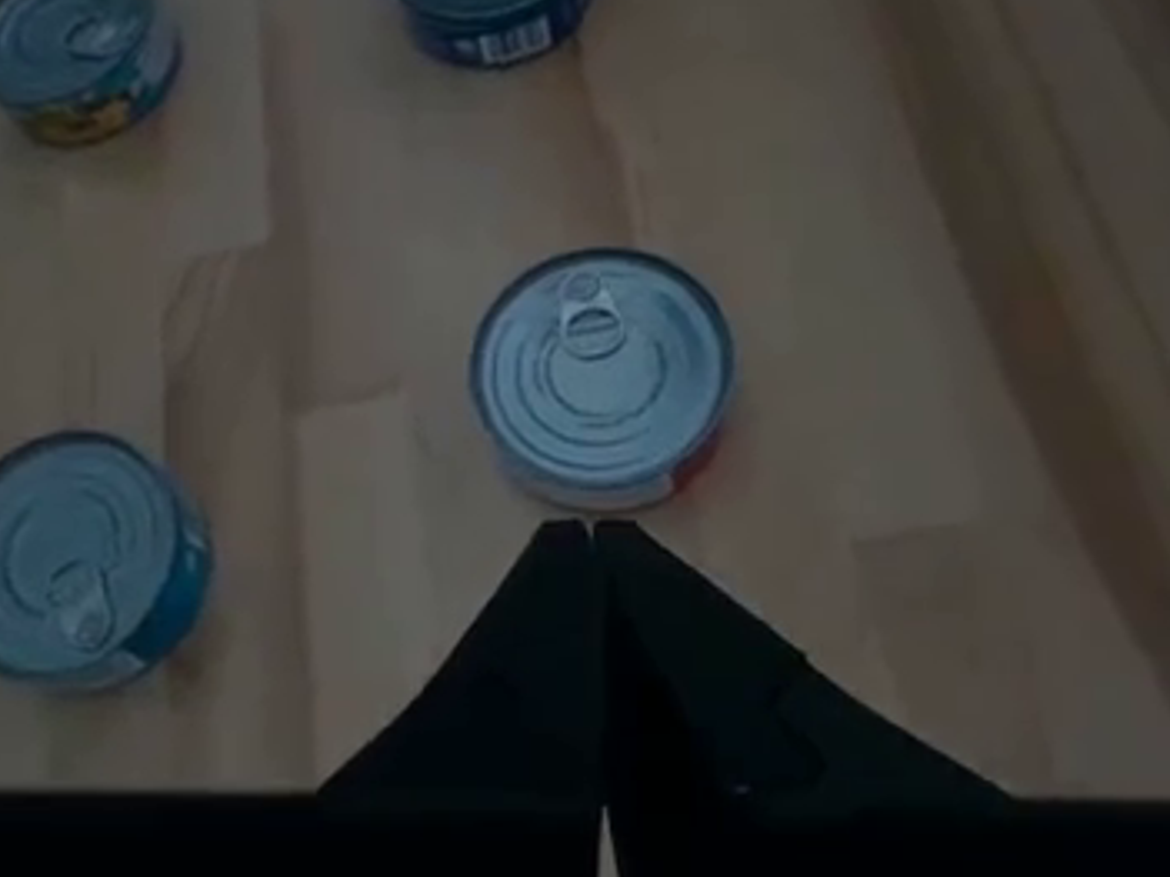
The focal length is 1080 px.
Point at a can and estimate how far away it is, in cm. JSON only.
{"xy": [605, 348], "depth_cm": 35.6}
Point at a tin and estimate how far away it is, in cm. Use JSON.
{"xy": [71, 565], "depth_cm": 35.9}
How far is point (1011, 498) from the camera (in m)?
0.346
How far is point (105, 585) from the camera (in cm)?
35.5
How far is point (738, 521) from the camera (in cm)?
35.9
